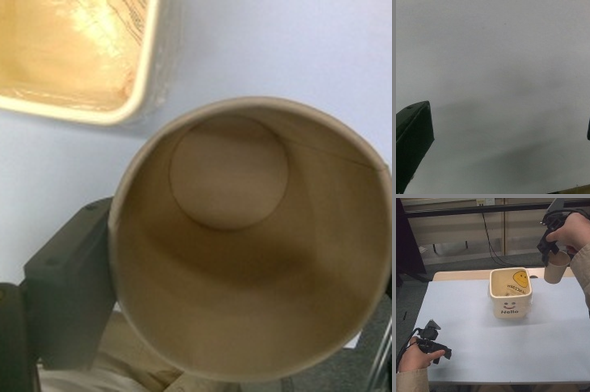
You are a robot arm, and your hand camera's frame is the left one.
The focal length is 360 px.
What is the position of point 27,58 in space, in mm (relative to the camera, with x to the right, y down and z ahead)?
(-163, -134, 352)

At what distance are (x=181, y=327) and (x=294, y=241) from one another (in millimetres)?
51

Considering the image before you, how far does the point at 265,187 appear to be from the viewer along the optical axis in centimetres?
14.8

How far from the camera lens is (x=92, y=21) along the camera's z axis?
342 mm

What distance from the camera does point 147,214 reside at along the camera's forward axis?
0.338 feet

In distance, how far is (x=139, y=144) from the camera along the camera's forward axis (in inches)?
15.21

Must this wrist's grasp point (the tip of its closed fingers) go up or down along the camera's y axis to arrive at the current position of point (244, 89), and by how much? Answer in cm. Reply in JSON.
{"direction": "up", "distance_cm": 11.8}

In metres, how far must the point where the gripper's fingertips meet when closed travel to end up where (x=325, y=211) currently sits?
0.025

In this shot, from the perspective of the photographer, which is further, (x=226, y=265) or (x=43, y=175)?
(x=43, y=175)

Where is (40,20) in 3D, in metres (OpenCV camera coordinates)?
(-0.147, -0.166, 0.343)

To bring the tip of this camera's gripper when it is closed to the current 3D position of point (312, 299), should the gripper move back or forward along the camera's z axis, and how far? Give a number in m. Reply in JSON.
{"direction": "back", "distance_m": 0.021}

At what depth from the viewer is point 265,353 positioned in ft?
0.274

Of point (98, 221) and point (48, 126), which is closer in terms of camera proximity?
point (98, 221)

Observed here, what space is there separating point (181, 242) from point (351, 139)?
7.4 centimetres

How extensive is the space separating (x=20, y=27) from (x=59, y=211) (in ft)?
0.624

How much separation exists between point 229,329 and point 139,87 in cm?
17.4

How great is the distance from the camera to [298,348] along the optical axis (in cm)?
8.2

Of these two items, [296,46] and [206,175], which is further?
[296,46]

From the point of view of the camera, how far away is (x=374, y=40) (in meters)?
0.348

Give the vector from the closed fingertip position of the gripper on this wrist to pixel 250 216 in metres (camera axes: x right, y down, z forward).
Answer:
(0.009, 0.002, 0.042)

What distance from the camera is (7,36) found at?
338mm

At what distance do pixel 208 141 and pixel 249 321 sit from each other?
0.073 m

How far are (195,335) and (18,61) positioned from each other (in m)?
0.351

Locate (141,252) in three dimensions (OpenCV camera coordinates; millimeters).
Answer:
(-14, 15, 93)

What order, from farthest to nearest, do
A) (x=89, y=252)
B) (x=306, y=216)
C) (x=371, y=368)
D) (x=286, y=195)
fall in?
(x=371, y=368)
(x=286, y=195)
(x=306, y=216)
(x=89, y=252)

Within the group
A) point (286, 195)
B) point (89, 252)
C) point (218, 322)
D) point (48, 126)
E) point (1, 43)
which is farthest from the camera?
point (48, 126)

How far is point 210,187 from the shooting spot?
0.149 metres
